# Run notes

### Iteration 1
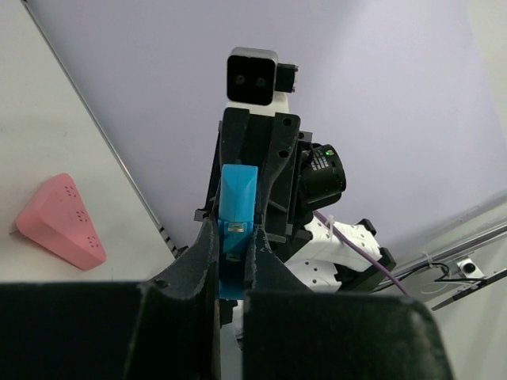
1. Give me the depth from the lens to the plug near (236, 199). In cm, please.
About 13.6 centimeters.
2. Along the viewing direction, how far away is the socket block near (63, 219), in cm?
Somewhere near 41.1 centimeters.
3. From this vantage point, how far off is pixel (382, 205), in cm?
It's roughly 78.0 centimeters from the lens.
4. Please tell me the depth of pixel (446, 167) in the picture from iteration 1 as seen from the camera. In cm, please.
Depth: 74.9 centimeters.

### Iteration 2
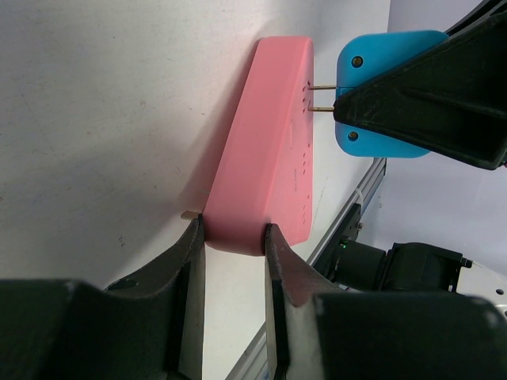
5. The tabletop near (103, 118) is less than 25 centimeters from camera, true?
Yes.
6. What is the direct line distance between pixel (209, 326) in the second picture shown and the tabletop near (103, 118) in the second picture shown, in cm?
The distance is about 16.3 centimeters.
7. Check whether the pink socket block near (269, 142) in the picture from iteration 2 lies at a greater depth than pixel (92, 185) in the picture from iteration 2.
Yes.
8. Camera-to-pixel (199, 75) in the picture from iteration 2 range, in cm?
Approximately 15.9 centimeters.
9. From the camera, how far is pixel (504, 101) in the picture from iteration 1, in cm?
About 71.6 centimeters from the camera.
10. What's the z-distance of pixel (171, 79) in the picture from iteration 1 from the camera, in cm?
73.3 centimeters or so.
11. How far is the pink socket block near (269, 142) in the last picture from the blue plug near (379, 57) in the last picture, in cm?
Straight line: 7.3 centimeters.
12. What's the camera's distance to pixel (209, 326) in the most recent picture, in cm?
I'd say 22.2 centimeters.
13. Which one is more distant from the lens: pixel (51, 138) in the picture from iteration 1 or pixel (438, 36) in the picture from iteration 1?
That would be pixel (438, 36) in the picture from iteration 1.
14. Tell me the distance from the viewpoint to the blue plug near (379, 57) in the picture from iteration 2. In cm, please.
Approximately 15.9 centimeters.
